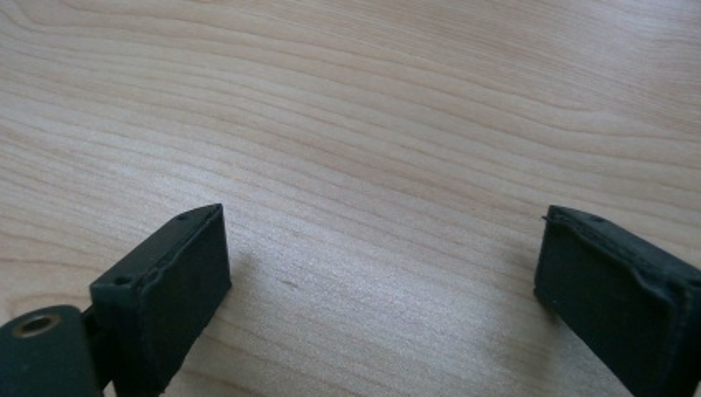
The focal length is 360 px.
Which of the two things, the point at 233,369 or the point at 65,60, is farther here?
the point at 65,60

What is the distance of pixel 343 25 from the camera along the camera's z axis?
0.490 ft

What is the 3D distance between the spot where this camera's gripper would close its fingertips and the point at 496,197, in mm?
38

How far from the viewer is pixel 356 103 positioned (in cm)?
13.1

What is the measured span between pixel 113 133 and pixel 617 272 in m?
0.150

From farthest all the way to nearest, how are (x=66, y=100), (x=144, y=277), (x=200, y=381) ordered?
(x=66, y=100) → (x=200, y=381) → (x=144, y=277)

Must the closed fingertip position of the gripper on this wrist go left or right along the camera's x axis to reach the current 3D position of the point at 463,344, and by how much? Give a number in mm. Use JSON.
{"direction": "right", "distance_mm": 21}

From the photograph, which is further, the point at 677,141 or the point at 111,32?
the point at 111,32

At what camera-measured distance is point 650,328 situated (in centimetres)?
5.8

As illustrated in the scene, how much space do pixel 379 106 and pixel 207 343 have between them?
0.305 ft

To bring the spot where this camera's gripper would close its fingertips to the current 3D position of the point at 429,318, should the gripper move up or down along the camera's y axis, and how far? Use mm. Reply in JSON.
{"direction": "down", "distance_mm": 26}

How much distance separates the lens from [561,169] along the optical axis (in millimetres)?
117

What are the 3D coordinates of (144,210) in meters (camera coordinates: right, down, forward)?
(-0.064, 0.004, 0.112)

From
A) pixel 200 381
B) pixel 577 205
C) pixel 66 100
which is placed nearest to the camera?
pixel 200 381

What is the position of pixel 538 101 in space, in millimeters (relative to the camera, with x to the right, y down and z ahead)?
(69, -35, 130)

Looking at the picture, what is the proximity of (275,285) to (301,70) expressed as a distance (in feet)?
0.271

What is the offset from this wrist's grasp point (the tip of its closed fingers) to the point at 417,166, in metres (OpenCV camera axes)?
(0.013, -0.017, 0.006)

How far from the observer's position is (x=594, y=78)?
5.30 inches

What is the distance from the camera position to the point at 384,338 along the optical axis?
0.310 ft

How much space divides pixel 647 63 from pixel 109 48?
213mm

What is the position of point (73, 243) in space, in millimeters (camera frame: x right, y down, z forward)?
(-83, 14, 108)

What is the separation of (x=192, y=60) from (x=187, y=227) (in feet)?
0.312

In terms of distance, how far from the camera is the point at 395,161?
11.9 cm

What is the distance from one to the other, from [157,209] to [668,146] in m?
0.170

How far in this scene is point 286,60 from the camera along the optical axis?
0.141 meters

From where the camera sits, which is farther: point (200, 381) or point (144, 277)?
point (200, 381)

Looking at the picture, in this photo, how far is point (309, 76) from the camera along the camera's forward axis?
13.7 cm
